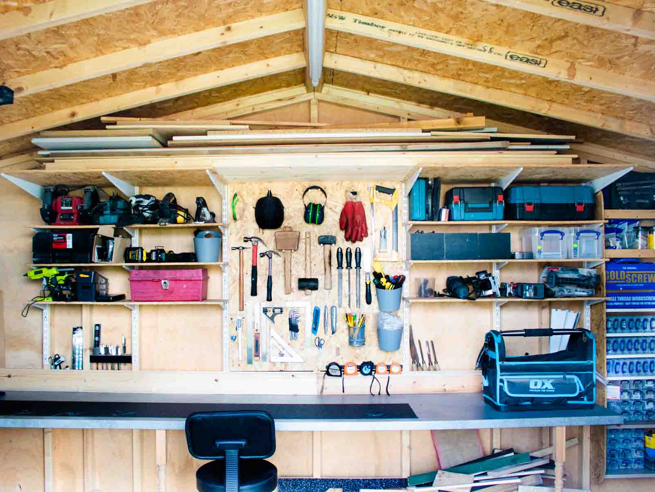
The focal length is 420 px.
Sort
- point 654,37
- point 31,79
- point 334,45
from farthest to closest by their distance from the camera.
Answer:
point 334,45 > point 31,79 > point 654,37

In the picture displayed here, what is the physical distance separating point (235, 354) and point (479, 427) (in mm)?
1687

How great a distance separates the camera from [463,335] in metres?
3.13

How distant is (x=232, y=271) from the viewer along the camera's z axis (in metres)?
3.06

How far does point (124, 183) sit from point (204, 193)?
0.56m

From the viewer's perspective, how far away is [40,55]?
2.19 m

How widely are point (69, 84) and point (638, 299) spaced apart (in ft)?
12.9

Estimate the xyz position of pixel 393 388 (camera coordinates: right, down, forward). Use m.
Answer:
(0.48, 1.03, 3.03)

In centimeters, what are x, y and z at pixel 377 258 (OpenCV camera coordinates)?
(36, 9, 304)

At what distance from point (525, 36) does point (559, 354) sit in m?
1.91

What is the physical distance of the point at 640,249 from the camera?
2.97 metres

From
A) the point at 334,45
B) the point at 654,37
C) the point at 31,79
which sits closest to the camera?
the point at 654,37

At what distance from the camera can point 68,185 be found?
310 centimetres

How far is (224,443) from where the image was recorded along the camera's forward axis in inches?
79.7

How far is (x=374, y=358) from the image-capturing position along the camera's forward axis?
3.06m

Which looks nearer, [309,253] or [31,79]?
[31,79]

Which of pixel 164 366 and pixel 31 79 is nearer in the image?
pixel 31 79

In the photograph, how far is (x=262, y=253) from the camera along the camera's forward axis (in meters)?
3.03

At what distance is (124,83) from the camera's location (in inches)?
105

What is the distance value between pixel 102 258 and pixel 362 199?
74.1 inches

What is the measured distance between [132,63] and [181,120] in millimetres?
624

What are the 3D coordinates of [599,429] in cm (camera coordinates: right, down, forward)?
(191, 129, 298)

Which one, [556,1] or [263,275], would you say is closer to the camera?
[556,1]
